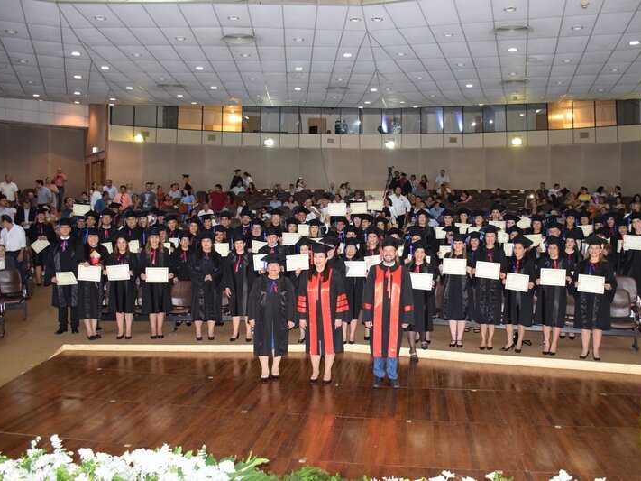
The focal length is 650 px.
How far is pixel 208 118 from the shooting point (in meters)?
30.0

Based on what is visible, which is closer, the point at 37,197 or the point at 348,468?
the point at 348,468

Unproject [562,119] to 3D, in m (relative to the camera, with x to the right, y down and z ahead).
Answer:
(10.55, -5.27, 28.28)

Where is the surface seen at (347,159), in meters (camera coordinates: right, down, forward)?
(1.27, -3.80, 30.59)

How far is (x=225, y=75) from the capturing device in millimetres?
20557

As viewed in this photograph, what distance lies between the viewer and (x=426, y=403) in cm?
799

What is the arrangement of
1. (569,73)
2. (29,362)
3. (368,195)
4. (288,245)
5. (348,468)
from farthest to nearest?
(368,195)
(569,73)
(288,245)
(29,362)
(348,468)

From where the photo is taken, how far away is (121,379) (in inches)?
356

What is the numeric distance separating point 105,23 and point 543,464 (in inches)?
522

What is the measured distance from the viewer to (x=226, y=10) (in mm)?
13963

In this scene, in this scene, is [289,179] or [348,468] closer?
[348,468]

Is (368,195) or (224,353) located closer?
(224,353)

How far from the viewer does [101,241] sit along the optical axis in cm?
1232

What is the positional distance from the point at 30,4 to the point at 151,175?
15568 millimetres

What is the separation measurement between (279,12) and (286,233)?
5118mm

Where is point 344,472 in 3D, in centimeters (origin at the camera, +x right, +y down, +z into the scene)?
(23, 214, 602)

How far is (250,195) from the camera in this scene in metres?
24.9

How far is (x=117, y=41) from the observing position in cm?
1657

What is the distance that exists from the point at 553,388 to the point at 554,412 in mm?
997

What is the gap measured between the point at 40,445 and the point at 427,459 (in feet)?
12.8

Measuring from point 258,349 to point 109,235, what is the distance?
205 inches

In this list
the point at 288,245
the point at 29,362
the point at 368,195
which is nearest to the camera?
the point at 29,362

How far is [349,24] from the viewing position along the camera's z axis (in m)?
15.1
